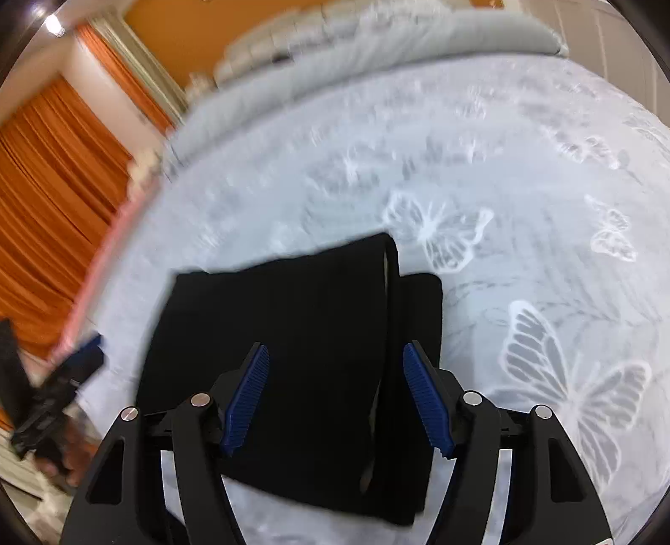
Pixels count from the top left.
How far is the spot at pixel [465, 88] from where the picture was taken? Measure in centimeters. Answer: About 38.0 cm.
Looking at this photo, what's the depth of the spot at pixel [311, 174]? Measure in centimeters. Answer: About 39.1 cm.
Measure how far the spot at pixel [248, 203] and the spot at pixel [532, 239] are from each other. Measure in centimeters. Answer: About 42.2 cm.
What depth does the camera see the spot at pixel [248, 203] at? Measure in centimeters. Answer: About 43.4 cm.
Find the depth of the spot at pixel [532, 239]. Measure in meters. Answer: About 0.178 m.
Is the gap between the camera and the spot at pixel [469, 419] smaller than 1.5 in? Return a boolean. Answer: False
